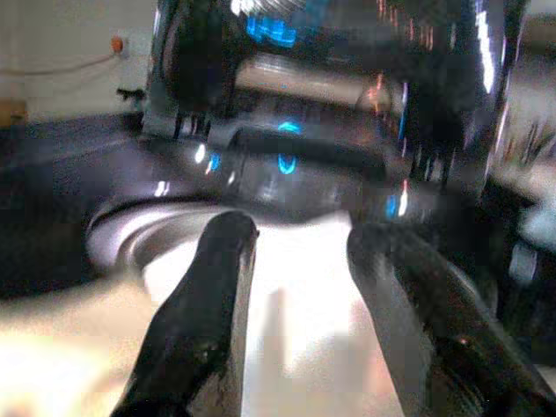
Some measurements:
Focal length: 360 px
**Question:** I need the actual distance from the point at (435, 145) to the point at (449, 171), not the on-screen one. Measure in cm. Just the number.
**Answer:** 3.9

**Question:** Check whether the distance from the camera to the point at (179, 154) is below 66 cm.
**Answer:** yes

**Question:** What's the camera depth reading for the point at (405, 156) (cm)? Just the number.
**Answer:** 45.9

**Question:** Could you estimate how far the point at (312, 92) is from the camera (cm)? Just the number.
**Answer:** 45.2

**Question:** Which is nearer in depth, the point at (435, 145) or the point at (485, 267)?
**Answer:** point at (485, 267)

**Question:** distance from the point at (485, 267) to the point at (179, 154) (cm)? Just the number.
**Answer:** 40.1

